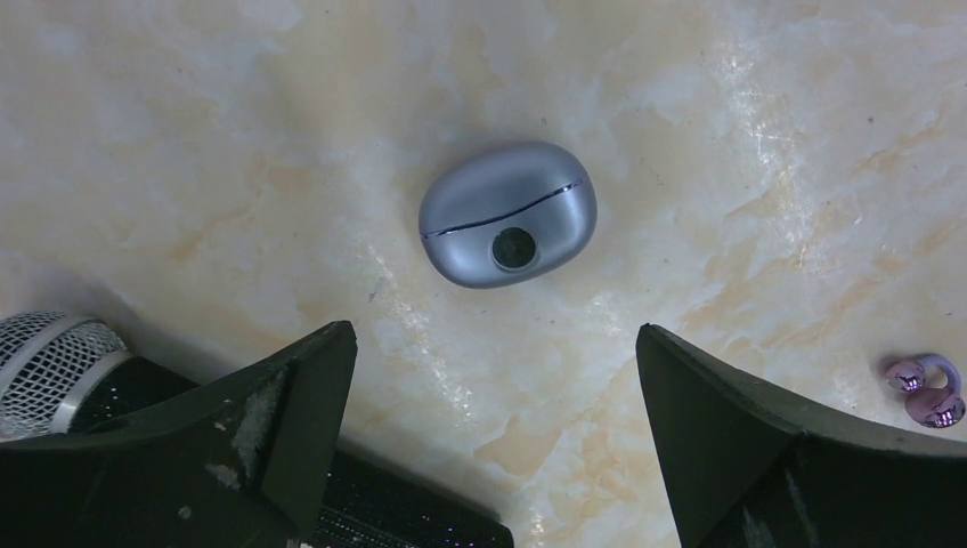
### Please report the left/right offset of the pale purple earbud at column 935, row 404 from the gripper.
7.0 inches to the right

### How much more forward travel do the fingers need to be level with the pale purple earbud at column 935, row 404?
0.2 inches

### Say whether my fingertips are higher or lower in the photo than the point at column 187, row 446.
higher

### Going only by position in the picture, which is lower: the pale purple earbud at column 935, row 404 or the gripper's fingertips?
the pale purple earbud at column 935, row 404

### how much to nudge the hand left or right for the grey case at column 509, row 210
0.2 inches to the right

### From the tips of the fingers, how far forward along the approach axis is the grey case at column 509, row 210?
1.6 inches

